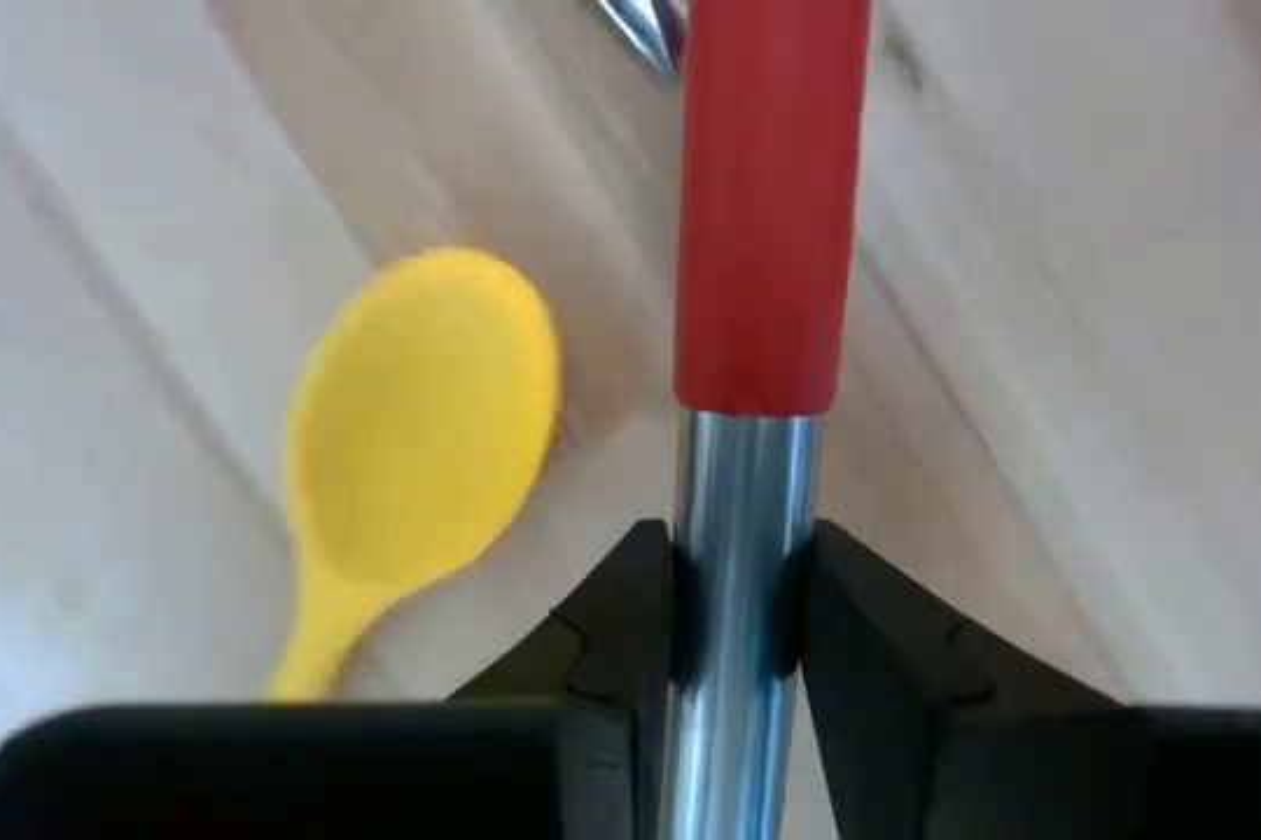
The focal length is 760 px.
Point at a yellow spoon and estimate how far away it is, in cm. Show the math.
Pixel: (423, 409)
Edges: (287, 468), (527, 486)
Apparent size = sqrt((527 - 287)^2 + (486 - 468)^2) = 241 px
Actual size ≈ 4.4 cm
Depth = focal length * actual size / apparent size = 760 * 4.4 / 241 = 13.9 cm
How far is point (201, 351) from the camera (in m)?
0.148
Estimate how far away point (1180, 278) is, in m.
0.143
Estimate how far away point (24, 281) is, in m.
0.147
